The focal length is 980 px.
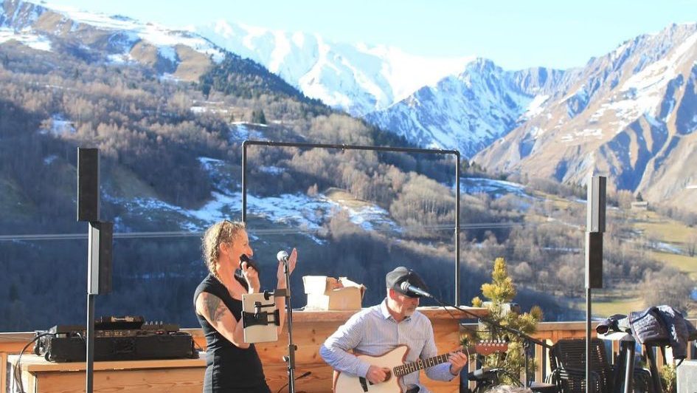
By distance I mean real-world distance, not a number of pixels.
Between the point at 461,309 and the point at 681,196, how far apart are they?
37.9 metres

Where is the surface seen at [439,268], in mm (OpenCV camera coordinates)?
(3280, 2600, 35375)

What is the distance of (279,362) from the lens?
5449mm

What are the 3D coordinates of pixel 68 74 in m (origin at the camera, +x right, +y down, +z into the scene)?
(-11.91, -5.19, 41.59)

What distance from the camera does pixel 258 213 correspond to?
36219 mm

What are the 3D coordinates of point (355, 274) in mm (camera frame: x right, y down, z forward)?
(237, 2778, 34938)

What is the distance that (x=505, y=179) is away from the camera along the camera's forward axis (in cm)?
4131

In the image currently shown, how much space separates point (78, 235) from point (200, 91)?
1236 cm

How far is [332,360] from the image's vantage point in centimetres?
486

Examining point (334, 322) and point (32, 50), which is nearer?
point (334, 322)

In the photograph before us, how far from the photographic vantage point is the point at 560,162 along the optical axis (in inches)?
1766

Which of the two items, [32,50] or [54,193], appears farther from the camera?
[32,50]

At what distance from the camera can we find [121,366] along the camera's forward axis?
4.48m

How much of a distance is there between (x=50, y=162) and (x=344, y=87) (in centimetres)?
1706

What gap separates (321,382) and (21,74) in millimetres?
37670

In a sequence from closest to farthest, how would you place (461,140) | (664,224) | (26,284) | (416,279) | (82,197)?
(82,197), (416,279), (26,284), (664,224), (461,140)

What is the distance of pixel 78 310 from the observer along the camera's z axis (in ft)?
103

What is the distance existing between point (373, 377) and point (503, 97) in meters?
46.8

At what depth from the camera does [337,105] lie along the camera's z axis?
151 ft

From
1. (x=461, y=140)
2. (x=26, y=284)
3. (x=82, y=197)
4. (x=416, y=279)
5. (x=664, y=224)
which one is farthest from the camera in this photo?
(x=461, y=140)

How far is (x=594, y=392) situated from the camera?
577 cm

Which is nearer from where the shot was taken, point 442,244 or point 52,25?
point 442,244

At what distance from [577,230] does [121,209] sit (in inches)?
708
